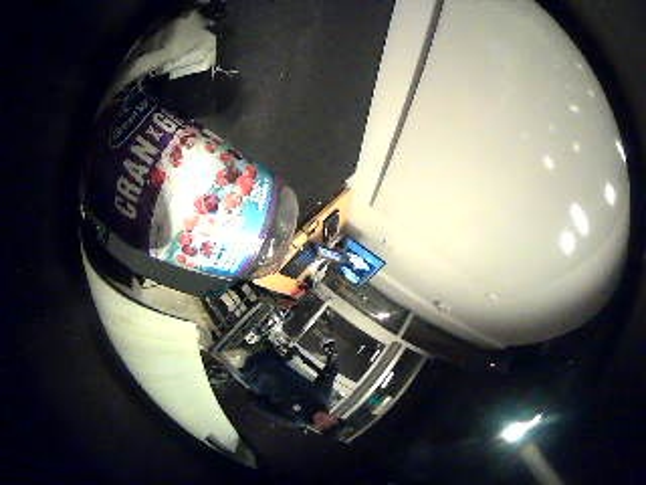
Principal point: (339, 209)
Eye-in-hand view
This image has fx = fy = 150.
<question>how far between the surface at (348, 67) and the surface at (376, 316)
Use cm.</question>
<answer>About 376.9 centimeters apart.</answer>
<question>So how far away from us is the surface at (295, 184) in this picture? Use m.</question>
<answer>About 0.473 meters from the camera.</answer>
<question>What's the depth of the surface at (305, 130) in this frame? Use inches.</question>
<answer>The surface at (305, 130) sits about 15.1 inches away.</answer>
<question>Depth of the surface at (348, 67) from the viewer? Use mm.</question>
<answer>I'd say 358 millimeters.</answer>
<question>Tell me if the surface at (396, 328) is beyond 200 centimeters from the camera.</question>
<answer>yes</answer>
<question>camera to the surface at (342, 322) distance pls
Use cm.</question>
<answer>Depth: 295.4 centimeters.</answer>
